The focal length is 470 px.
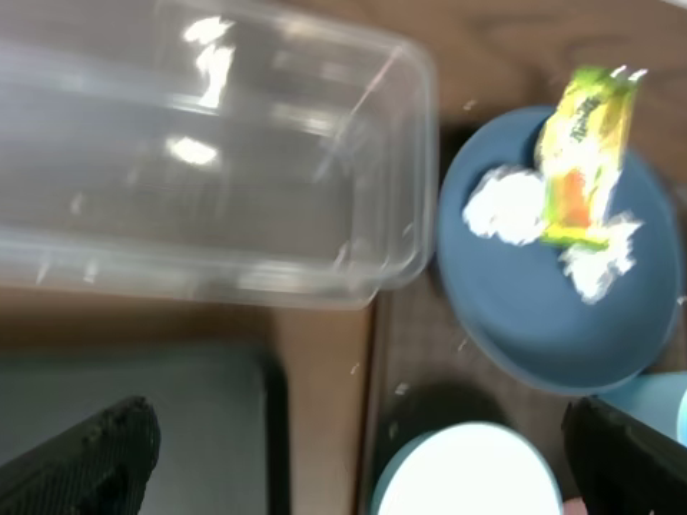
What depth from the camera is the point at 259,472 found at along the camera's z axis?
28.4 centimetres

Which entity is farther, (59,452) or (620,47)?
(620,47)

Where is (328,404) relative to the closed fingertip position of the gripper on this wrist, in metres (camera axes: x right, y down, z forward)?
(-0.012, 0.062, 0.209)

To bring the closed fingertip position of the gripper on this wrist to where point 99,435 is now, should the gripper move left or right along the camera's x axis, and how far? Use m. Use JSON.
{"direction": "left", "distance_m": 0.043}

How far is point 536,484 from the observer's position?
0.284 metres

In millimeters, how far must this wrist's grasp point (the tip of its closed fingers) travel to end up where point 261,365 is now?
212

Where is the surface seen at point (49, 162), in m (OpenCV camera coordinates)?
(-0.180, -0.058, 0.289)

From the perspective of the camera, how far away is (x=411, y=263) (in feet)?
0.745

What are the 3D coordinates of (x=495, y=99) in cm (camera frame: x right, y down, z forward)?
(12.8, -13.3, 38.6)

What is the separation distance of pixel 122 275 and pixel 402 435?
207mm

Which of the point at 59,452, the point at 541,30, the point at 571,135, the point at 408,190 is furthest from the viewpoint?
the point at 541,30

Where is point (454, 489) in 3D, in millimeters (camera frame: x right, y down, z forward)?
(71, 150, 295)

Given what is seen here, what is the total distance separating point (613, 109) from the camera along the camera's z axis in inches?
12.38

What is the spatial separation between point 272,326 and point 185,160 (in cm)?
12.3

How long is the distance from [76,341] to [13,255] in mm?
62

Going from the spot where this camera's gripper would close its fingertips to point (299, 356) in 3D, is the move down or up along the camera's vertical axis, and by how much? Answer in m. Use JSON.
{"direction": "down", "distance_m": 0.031}

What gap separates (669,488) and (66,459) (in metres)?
0.088

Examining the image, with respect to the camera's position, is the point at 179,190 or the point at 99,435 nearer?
the point at 99,435

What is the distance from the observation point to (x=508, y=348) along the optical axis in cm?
33.2

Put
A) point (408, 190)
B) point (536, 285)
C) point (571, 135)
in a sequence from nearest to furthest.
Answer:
1. point (408, 190)
2. point (571, 135)
3. point (536, 285)

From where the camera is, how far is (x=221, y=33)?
0.255 meters

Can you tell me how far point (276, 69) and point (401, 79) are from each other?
0.075 meters

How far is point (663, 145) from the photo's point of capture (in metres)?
0.426

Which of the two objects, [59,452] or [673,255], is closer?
[59,452]

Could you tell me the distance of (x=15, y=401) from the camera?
26.0 cm

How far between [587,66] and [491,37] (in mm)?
101

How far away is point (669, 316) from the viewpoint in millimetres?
329
